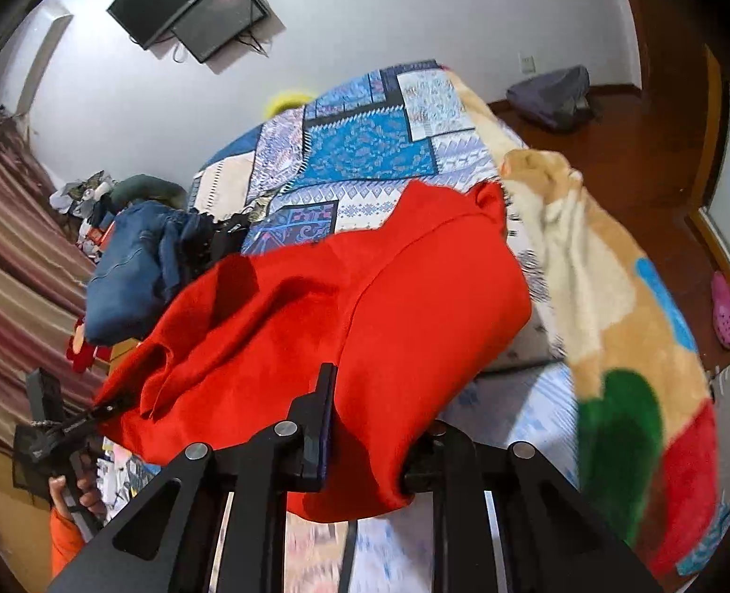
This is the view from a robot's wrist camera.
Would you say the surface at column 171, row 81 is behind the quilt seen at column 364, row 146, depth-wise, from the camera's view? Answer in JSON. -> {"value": true}
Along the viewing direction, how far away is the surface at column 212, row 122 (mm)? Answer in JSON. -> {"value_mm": 1190}
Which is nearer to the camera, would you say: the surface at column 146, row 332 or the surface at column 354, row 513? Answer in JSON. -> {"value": "surface at column 354, row 513"}
